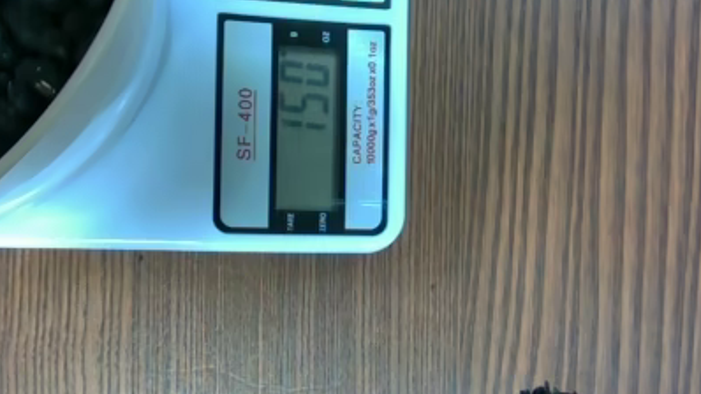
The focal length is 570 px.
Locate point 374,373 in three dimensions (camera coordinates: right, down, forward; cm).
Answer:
(0.8, 6.2, 20.1)

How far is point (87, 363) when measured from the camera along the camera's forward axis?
185 millimetres

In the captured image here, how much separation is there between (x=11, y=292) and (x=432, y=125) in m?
0.16

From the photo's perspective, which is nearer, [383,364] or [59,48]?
[59,48]

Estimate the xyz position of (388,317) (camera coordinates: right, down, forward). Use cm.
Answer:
(1.3, 4.2, 20.3)

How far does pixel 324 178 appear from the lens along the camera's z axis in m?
0.18

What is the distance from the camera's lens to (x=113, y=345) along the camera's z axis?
187 millimetres

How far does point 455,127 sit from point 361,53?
45 millimetres

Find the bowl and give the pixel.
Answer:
[62, 145]

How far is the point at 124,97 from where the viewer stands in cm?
16.0

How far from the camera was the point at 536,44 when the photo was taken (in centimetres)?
21.4

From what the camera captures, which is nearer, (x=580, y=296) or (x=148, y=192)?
(x=148, y=192)

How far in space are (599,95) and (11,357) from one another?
227 mm

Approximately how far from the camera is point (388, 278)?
8.00 inches

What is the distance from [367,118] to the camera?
0.19 meters

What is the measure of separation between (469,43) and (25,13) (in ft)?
0.47

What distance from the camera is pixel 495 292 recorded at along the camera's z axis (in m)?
0.21

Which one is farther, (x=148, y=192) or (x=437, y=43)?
(x=437, y=43)
